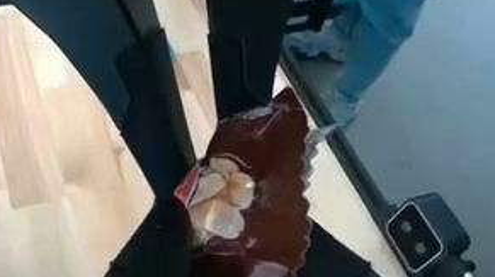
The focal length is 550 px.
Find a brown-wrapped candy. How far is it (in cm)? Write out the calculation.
Pixel: (247, 216)
Edge pixels: (175, 198), (308, 214)
Apparent size = √((308 − 175)² + (214 − 198)²) = 134 px
Physical size ≈ 2.3 cm
Depth = focal length × physical size / apparent size = 550 × 2.3 / 134 = 9.4 cm
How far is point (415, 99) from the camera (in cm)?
175.8
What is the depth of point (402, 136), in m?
1.655
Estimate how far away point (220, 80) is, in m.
0.108
